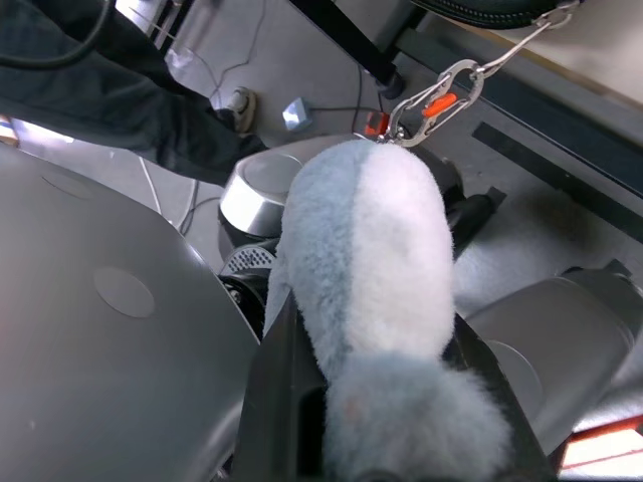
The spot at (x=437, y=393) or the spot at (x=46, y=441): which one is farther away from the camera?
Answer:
It's the spot at (x=46, y=441).
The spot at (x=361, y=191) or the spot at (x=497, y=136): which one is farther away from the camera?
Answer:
It's the spot at (x=497, y=136).
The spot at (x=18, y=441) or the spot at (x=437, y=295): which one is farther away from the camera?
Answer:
It's the spot at (x=18, y=441).
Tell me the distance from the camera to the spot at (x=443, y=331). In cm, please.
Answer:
I'd estimate 6.3 cm.
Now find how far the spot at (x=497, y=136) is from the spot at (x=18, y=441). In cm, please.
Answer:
It comes to 87.9 cm.
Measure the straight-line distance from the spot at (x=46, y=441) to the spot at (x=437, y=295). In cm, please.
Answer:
I get 14.9 cm.
